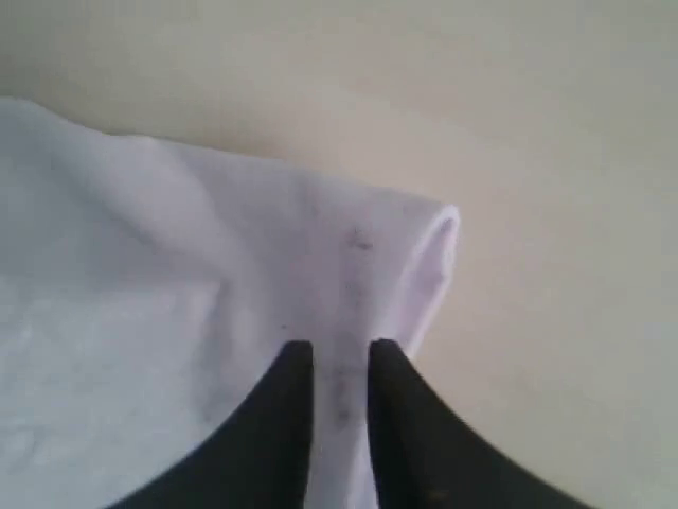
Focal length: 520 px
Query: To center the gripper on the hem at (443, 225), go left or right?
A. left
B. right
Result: B. right
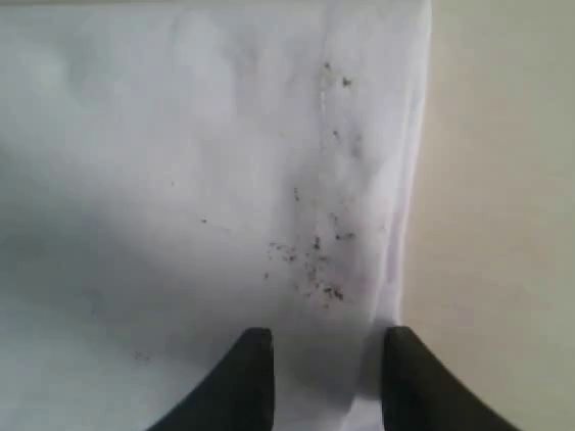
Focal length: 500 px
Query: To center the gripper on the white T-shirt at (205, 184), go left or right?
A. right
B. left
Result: B. left
